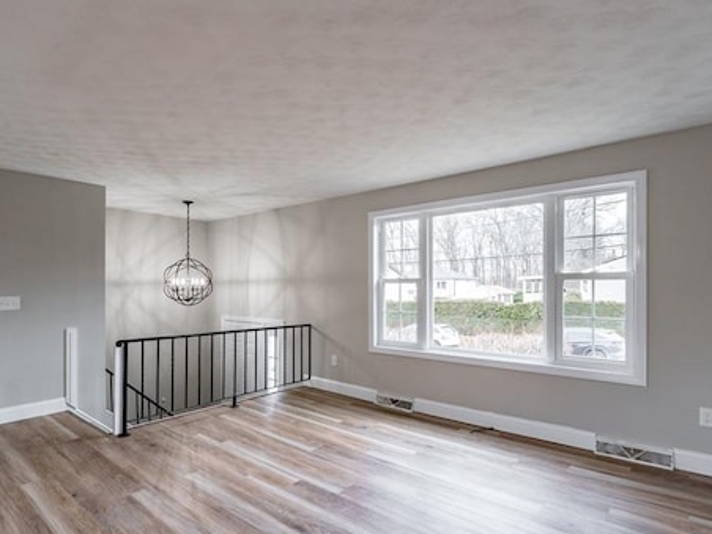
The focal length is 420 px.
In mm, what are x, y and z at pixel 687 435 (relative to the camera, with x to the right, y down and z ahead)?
(2374, 1227, 3175)

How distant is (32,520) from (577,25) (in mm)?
3757

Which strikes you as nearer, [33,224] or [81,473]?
[81,473]

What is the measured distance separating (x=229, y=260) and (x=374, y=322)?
10.3 ft

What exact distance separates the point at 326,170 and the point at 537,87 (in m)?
2.09

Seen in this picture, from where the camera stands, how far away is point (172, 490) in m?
2.59

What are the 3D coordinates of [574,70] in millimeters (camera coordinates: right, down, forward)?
(1138, -1031, 2388)

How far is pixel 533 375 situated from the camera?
12.5ft

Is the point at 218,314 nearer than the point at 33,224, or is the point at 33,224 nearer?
the point at 33,224

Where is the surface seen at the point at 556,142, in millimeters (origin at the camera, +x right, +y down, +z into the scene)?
(1548, -958, 3488)

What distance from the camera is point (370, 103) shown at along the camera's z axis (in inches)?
107

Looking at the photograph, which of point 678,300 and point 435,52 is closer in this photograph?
point 435,52

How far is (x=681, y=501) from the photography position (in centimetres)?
271

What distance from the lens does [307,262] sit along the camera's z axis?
5633 mm

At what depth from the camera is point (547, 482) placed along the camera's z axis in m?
2.91

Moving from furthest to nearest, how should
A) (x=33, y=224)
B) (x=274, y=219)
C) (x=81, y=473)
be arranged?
(x=274, y=219)
(x=33, y=224)
(x=81, y=473)

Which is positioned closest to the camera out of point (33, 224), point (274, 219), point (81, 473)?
point (81, 473)

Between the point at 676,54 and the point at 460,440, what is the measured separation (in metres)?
2.97

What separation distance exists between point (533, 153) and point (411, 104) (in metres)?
1.51

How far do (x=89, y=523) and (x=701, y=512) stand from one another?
355cm

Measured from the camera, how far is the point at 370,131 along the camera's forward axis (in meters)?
3.18

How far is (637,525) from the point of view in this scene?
243 centimetres

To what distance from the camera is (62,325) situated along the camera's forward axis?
4243mm
